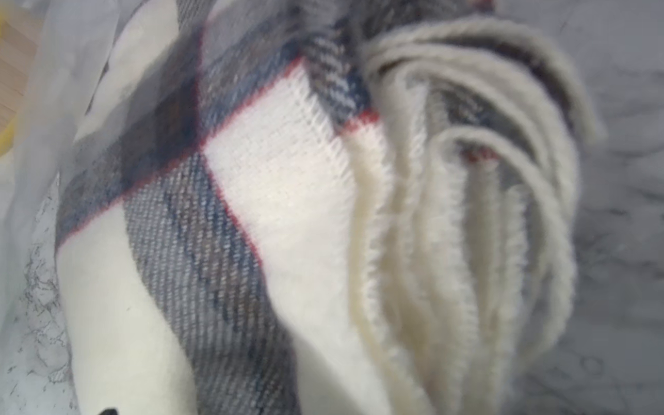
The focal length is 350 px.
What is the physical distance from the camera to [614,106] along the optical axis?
0.157 meters

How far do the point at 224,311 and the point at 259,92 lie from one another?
60mm

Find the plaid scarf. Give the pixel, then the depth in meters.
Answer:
[266,194], 0.094 meters

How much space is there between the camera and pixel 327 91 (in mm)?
86

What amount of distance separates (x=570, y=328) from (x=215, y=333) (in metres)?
0.122

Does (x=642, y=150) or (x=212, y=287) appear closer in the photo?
(x=212, y=287)

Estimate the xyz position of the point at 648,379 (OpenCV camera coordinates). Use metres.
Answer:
(0.096, 0.051, 0.124)

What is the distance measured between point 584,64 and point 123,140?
0.192 metres

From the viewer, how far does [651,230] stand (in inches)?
5.45

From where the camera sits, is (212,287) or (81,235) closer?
(212,287)

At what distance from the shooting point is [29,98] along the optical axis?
1.013ft

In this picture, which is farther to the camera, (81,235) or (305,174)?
(81,235)

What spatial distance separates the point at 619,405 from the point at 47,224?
1.217ft

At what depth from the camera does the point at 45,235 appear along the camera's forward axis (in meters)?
0.262

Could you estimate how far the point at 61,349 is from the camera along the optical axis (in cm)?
21.2

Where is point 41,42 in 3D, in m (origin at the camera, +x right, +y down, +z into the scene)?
(-0.291, -0.156, 0.315)

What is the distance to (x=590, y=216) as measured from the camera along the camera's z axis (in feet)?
0.477

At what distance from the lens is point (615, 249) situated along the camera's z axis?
0.139m
